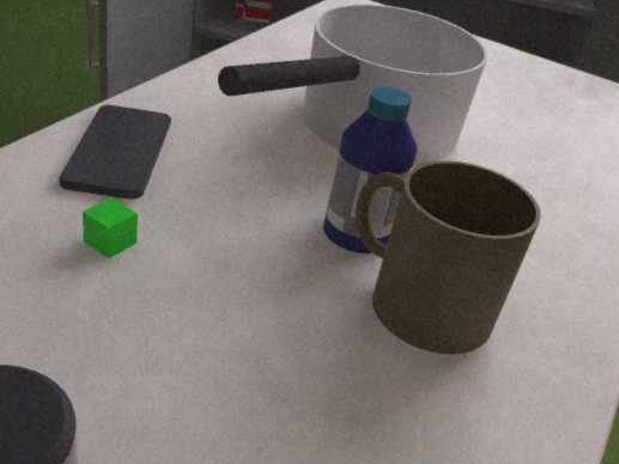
Q: what is distance between the pot @ (358, 77) and the phone @ (116, 152)
A: 226 mm
Q: Need to know the nearer one: the phone @ (116, 152) or the block @ (110, 227).
A: The block
Q: Can you tell how far the mug @ (443, 263) is from the camera?
A: 466 mm
Q: Now find how far the point at (316, 371) is from the mug @ (443, 263).
A: 107 mm
Q: Could you estimate how far the pot @ (358, 77) is from the camera?
A: 669 mm
Q: How do the point at (552, 68) and the point at (328, 37) compare, which is closer to the camera?
A: The point at (328, 37)
Q: In this picture, how far from the camera is the point at (316, 371)?
A: 475 mm
